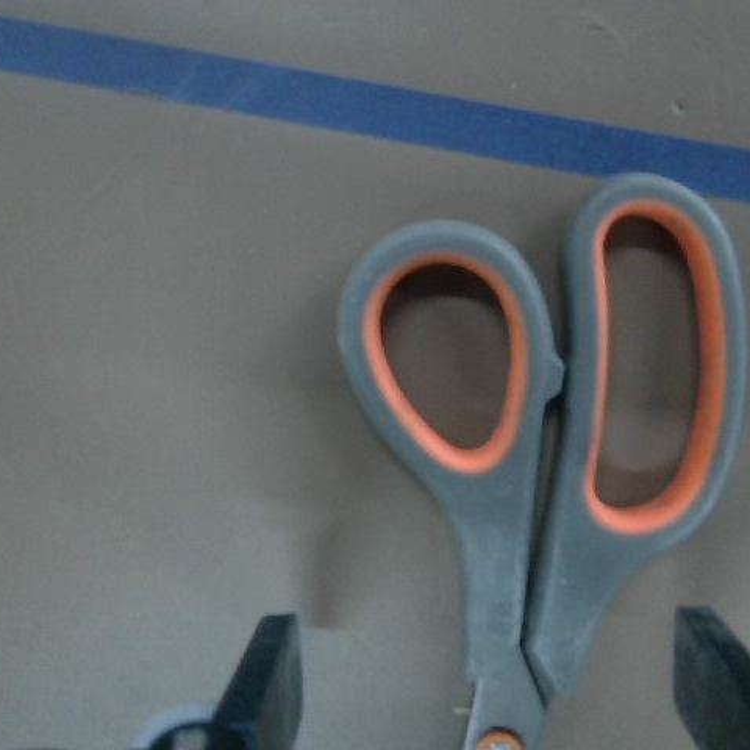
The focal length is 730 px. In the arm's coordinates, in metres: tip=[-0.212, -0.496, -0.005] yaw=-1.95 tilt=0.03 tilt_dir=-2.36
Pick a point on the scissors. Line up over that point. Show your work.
Scissors: at (536, 597)
Going straight down, the gripper lands at: (483, 638)
Error right in the picture ~ 0.010 m
Error up in the picture ~ 0.013 m
Picture right, in the arm's axes = (cos(yaw), sin(yaw)) = (cos(-1.95), sin(-1.95)) = (-0.370, -0.929)
Picture up, in the arm's axes = (-sin(yaw), cos(yaw)) = (0.929, -0.370)
Move = error right * picture right + error up * picture up = 0.010 * (-0.370, -0.929) + 0.013 * (0.929, -0.370) = (0.008, -0.014) m
Goal = tip + move = (-0.212, -0.496) + (0.008, -0.014) = (-0.204, -0.510) m
Length of the move = sqrt(0.008**2 + (-0.014)**2) = 0.016 m
Lined up before moving (within 0.02 m)? 0.016 < 0.02, so yes
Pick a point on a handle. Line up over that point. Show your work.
Handle: at (599, 542)
Going straight down, the gripper lands at: (483, 638)
Error right in the picture ~ 0.023 m
Error up in the picture ~ 0.024 m
Picture right, in the arm's axes = (cos(yaw), sin(yaw)) = (cos(-1.95), sin(-1.95)) = (-0.370, -0.929)
Picture up, in the arm's axes = (-sin(yaw), cos(yaw)) = (0.929, -0.370)
Move = error right * picture right + error up * picture up = 0.023 * (-0.370, -0.929) + 0.024 * (0.929, -0.370) = (0.014, -0.030) m
Goal = tip + move = (-0.212, -0.496) + (0.014, -0.030) = (-0.198, -0.526) m
Length of the move = sqrt(0.014**2 + (-0.030)**2) = 0.033 m
Lined up before moving (within 0.02 m)? 0.033 >= 0.02, so no
